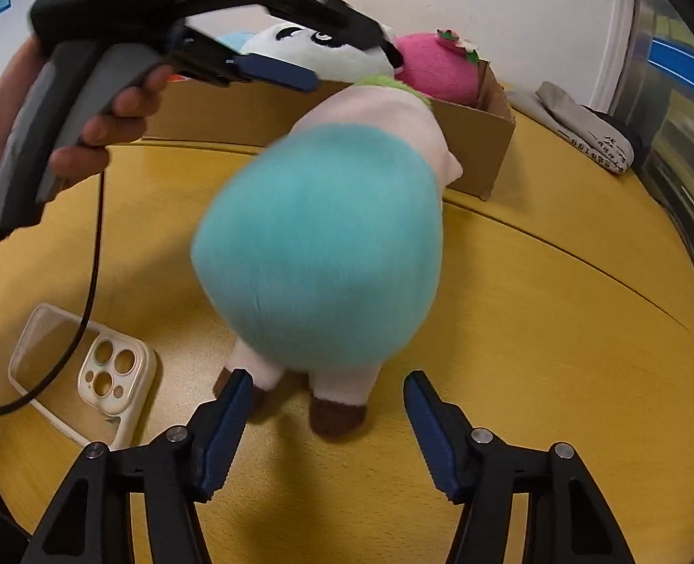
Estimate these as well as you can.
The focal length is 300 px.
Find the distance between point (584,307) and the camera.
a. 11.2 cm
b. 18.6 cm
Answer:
b
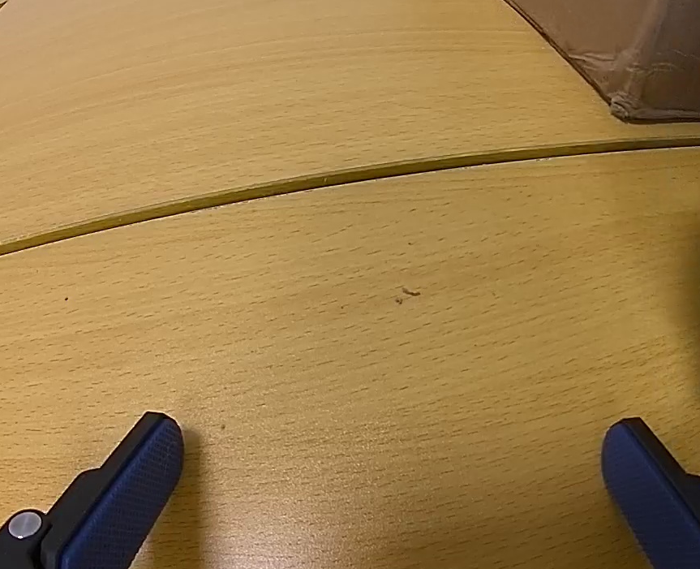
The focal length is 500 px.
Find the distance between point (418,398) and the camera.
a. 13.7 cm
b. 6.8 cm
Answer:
a
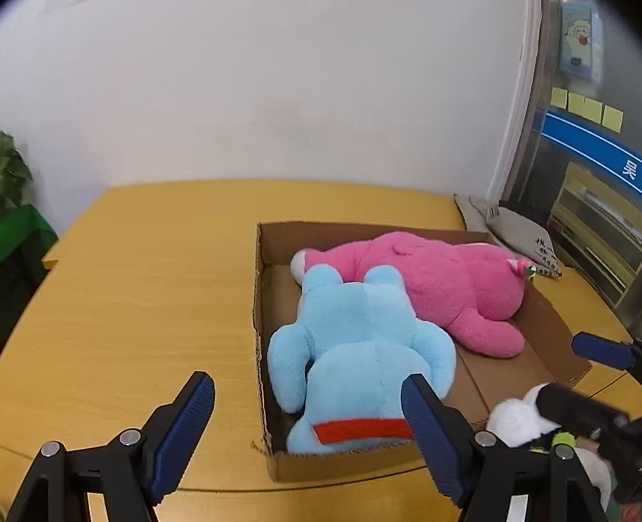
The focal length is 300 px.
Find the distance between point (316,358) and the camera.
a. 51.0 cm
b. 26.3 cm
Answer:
b
